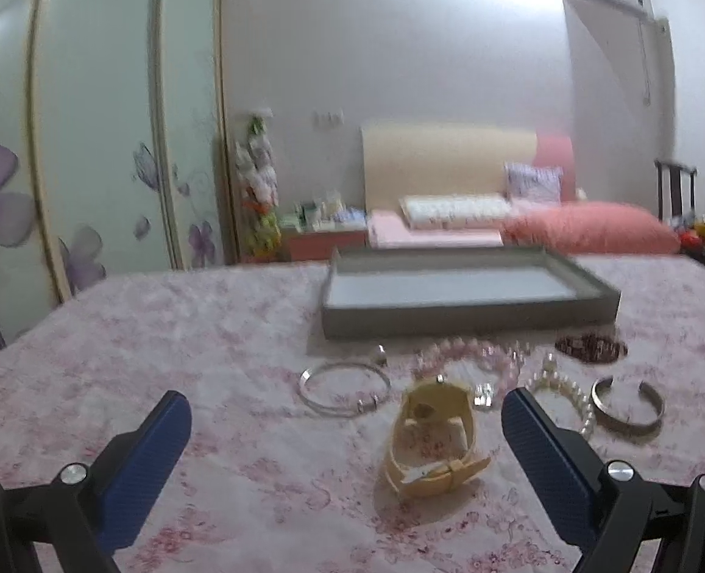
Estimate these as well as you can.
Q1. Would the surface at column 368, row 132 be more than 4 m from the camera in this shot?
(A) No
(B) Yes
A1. (A) No

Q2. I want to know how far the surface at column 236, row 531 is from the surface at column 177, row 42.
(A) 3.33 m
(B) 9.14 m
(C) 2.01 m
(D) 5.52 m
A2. (C) 2.01 m

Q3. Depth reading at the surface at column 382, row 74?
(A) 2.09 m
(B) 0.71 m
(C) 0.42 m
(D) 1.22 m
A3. (A) 2.09 m

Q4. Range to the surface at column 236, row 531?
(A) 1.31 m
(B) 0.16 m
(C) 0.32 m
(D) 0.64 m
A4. (B) 0.16 m

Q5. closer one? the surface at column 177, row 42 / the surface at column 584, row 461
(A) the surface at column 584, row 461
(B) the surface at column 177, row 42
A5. (A) the surface at column 584, row 461

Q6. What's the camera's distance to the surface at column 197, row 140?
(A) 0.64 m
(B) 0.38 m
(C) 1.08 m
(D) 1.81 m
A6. (D) 1.81 m

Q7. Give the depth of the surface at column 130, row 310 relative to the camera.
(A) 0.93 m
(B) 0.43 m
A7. (B) 0.43 m

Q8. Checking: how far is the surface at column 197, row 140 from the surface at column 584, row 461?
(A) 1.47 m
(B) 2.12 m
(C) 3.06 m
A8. (B) 2.12 m

